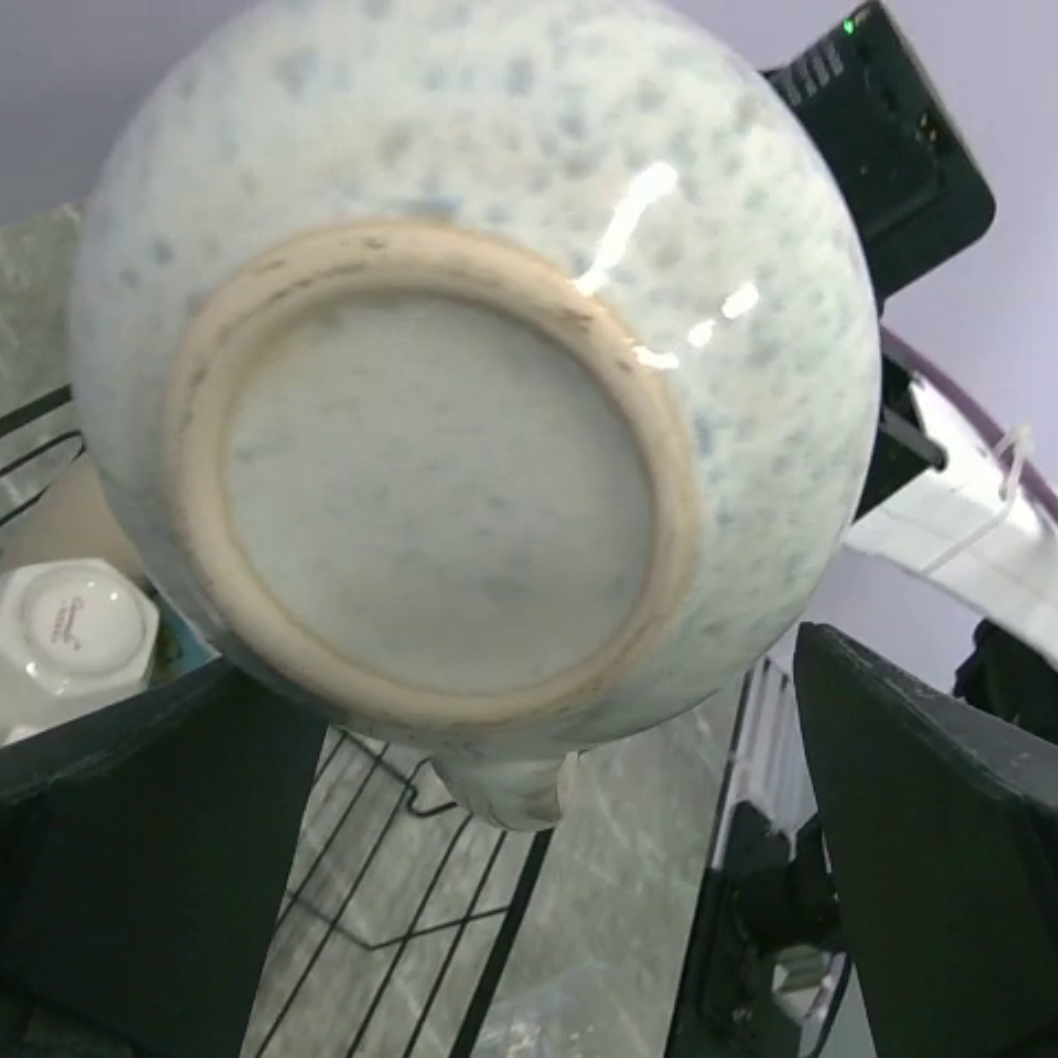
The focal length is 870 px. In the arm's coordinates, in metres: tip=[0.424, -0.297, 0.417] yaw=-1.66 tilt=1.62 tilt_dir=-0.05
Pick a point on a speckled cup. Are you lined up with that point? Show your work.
Speckled cup: at (477, 358)
Where the gripper would land, going straight down: (16, 1044)
Offset right in the picture ≈ -0.052 m, after correcting for the viewing angle (in raw pixels, the point is right of the landing spot)
Offset up in the picture ≈ -0.026 m, after correcting for the viewing angle (in raw pixels, the point is above the landing spot)
Picture right, in the arm's axes = (cos(yaw), sin(yaw)) = (cos(-1.66), sin(-1.66)) = (-0.089, -0.996)
Picture up, in the arm's axes = (-sin(yaw), cos(yaw)) = (0.996, -0.089)
Move = offset right * picture right + offset up * picture up = -0.052 * (-0.089, -0.996) + (-0.026) * (0.996, -0.089) = (-0.021, 0.054) m
Target = tip + move = (0.424, -0.297) + (-0.021, 0.054) = (0.403, -0.243) m
Length of the move = sqrt((-0.021)^2 + 0.054^2) = 0.058 m
Lined up (within 0.02 m)? 0.058 >= 0.02, so no
